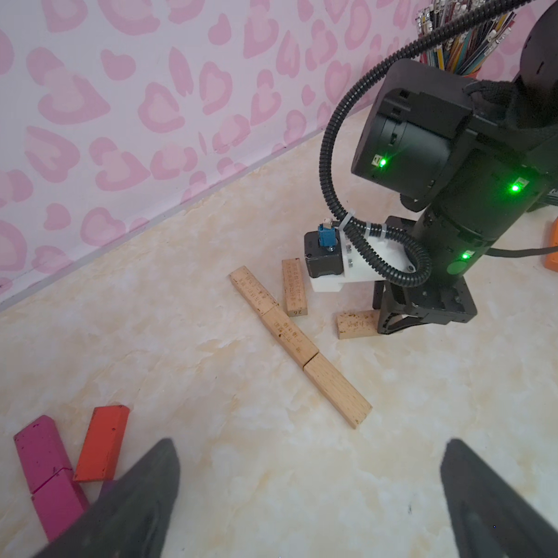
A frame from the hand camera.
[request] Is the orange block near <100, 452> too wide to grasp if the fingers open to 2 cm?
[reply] Yes
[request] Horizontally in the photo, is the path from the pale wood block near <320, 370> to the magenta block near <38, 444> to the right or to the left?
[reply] Left
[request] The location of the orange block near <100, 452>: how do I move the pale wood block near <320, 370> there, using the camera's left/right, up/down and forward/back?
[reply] 20.5 cm to the left / 6.1 cm down / 3.6 cm back
